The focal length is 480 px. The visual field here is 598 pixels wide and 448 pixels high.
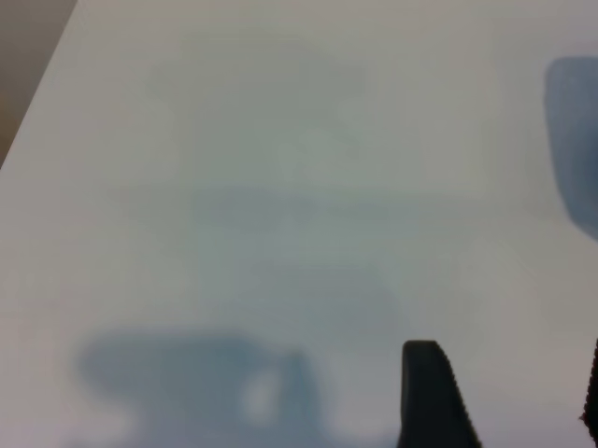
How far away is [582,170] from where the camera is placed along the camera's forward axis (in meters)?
0.393

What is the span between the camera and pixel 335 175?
1.240 ft

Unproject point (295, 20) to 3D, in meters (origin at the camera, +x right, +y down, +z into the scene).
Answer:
(-0.009, -0.186, 0.471)

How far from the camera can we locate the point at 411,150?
0.394 m

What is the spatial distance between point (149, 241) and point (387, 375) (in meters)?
0.183

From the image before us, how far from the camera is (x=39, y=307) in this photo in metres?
0.310

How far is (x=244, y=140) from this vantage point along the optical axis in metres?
0.390

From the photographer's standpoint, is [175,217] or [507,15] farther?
[507,15]

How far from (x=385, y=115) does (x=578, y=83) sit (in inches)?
7.45

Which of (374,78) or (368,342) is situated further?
(374,78)

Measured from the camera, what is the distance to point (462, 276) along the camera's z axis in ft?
1.104

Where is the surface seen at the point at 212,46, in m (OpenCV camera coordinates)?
(-0.085, -0.152, 0.445)

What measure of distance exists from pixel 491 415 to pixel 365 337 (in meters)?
0.086

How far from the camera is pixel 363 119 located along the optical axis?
1.343 ft

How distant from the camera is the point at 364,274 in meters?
0.334

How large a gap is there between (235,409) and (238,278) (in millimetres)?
83

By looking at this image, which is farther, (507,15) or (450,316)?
(507,15)

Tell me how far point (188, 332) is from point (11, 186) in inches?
6.97

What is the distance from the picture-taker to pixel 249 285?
32.5 centimetres

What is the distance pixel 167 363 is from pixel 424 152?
249mm

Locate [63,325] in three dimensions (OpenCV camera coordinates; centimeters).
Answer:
(-15.1, 7.1, 30.4)
